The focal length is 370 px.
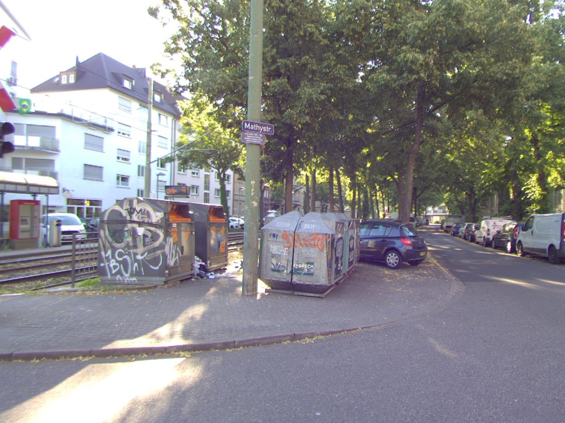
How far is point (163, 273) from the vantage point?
26.0 feet

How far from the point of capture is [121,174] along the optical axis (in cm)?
4438

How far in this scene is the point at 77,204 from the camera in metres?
38.4

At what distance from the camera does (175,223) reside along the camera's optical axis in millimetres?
8445

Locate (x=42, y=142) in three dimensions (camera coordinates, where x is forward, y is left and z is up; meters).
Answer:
(35.37, 21.67, 6.08)

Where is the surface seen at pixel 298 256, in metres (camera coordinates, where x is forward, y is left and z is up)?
(7.05, -0.31, -0.83)

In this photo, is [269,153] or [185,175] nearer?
[269,153]

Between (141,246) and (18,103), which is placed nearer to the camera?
(141,246)

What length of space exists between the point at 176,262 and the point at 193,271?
2.76 ft

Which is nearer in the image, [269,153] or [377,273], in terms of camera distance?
[377,273]

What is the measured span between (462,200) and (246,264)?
5988 cm

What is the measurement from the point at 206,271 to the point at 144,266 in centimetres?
169

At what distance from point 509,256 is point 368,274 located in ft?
29.7

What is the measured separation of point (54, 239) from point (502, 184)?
33.9m

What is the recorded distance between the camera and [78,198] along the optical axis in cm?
3811

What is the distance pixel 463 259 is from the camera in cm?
1379

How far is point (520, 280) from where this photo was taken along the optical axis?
877cm

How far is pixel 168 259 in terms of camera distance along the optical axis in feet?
26.5

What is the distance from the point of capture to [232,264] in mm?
10913

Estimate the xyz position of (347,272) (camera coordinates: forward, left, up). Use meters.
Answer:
(9.81, -1.78, -1.59)

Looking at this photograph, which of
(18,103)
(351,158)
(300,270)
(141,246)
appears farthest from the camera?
(18,103)

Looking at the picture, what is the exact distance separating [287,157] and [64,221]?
12072 mm

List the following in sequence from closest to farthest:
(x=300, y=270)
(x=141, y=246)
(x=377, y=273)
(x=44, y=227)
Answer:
1. (x=300, y=270)
2. (x=141, y=246)
3. (x=377, y=273)
4. (x=44, y=227)
